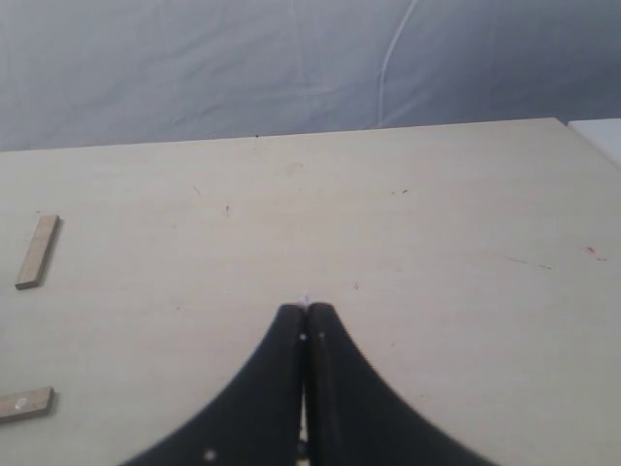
point x=16, y=265 camera depth:
461 millimetres
depth reading for point x=461, y=152:
615 millimetres
point x=261, y=376 distance to camera:
82 millimetres
depth reading for point x=452, y=436:
297 millimetres
camera-nearest of point x=84, y=149 and point x=362, y=274:
point x=362, y=274
point x=331, y=416 camera range:
71 millimetres
